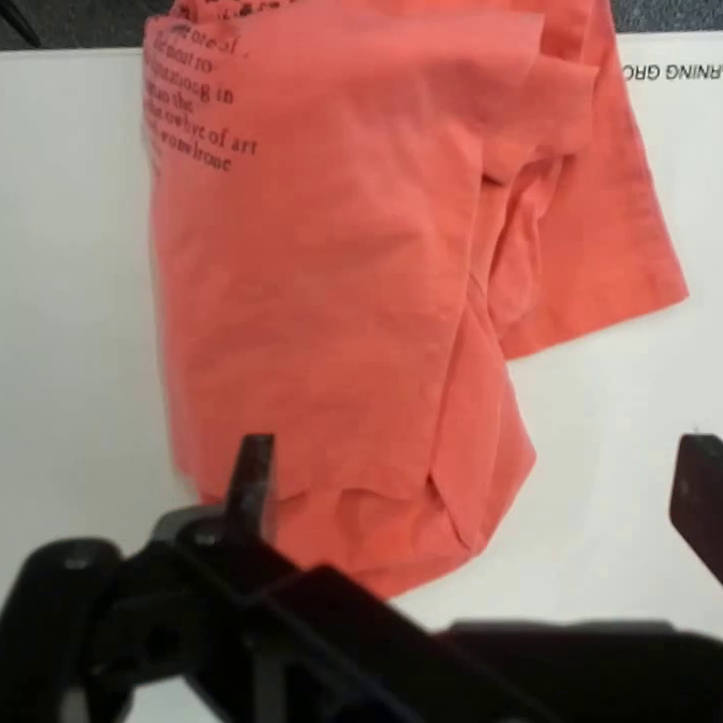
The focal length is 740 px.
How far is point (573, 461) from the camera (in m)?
0.420
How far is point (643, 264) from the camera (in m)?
0.362
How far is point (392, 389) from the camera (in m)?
0.381
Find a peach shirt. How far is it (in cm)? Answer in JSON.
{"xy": [326, 262], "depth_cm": 34.8}
